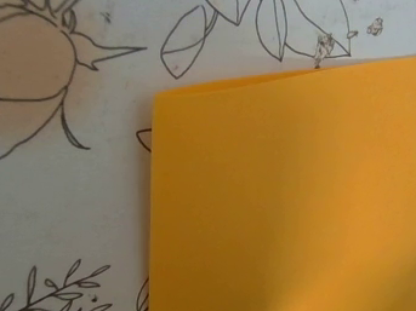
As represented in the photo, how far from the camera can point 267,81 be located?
0.254 ft

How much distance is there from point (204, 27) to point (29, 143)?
0.092ft

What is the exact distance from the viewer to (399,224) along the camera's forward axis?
4.65 inches

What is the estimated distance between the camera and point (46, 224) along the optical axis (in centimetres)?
6.3

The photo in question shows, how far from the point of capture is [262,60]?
0.08 meters

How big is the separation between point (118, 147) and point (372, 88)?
55 millimetres

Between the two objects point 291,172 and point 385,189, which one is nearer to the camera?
point 291,172

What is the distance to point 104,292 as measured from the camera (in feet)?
0.23

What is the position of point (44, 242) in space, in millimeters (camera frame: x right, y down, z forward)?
(-21, 11, 63)

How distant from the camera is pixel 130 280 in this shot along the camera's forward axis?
2.90 inches

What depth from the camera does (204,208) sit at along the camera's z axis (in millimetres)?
77

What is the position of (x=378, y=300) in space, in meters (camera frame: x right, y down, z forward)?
(0.047, 0.040, 0.125)

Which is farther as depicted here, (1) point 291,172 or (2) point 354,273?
(2) point 354,273

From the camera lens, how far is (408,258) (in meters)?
0.13

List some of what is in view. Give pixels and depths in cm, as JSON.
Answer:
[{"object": "paper", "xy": [308, 206], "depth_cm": 9.2}]

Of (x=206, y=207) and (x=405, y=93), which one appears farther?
(x=405, y=93)
